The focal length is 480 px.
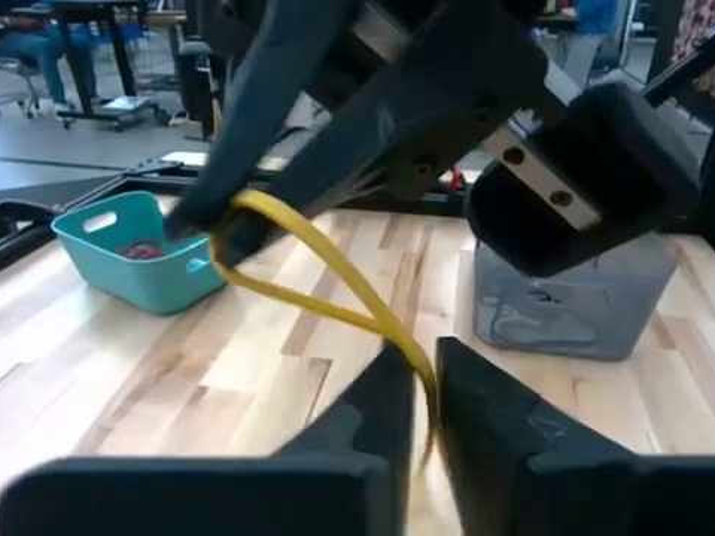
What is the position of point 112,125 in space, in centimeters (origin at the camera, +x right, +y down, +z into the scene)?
(-216.3, -125.7, 436.4)

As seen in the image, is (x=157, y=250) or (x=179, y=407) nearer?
(x=179, y=407)

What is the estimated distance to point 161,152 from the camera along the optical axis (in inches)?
144.54

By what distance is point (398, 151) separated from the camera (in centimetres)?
13.0

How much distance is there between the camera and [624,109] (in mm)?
122

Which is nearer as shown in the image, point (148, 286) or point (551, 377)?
point (551, 377)

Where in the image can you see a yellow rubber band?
[325, 276]

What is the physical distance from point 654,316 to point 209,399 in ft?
1.215

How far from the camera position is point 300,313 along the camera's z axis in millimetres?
420

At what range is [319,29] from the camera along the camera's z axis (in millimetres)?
95

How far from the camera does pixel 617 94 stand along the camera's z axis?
0.123 metres

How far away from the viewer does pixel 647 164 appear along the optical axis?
4.98 inches

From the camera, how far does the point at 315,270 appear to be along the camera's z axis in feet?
1.587

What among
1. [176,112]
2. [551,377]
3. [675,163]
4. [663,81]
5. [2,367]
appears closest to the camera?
[675,163]

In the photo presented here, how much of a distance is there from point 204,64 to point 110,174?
2.622 m

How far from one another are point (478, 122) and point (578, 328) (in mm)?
275

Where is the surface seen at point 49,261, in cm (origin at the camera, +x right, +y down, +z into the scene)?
(-31.5, -0.7, 50.7)

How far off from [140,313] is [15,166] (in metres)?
3.812
